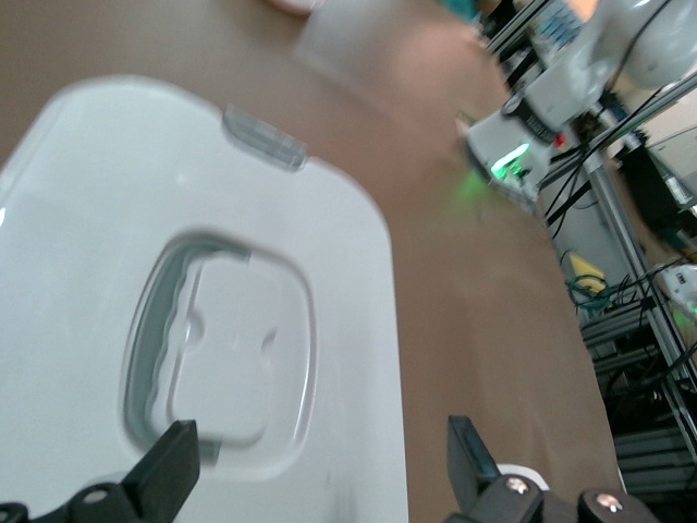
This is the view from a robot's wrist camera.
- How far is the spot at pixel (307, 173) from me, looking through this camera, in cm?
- about 35.1 centimeters
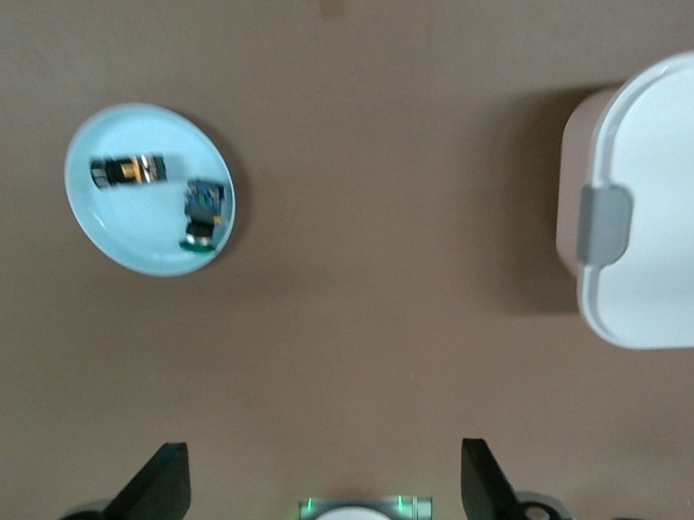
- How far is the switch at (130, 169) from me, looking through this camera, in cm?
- about 47.7 centimeters
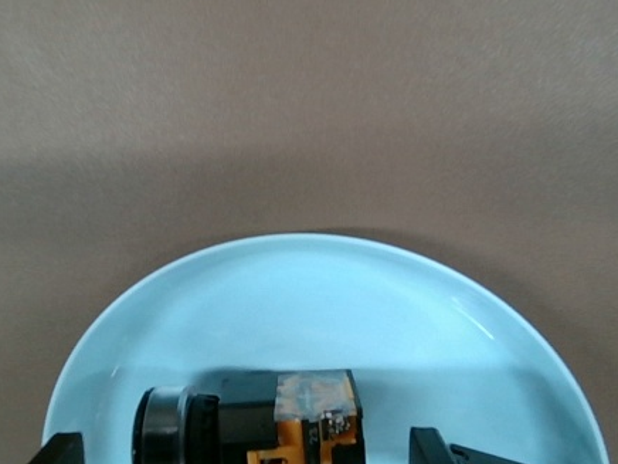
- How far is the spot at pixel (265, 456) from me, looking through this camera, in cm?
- about 15.0 centimeters
